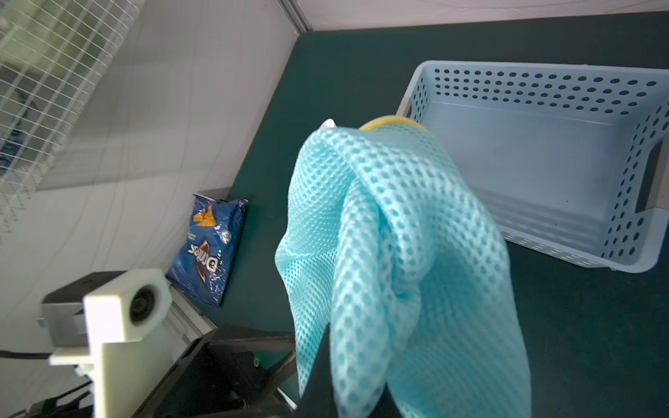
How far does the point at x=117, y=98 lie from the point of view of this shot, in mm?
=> I'd say 424 mm.
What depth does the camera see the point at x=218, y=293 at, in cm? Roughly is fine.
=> Roughly 51 cm from the viewpoint.
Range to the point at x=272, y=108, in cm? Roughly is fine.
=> Somewhere near 63 cm.
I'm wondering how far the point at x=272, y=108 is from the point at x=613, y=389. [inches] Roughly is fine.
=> I get 30 in.
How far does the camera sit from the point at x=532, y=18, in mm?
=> 434 mm from the camera.
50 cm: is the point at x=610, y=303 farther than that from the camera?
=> No
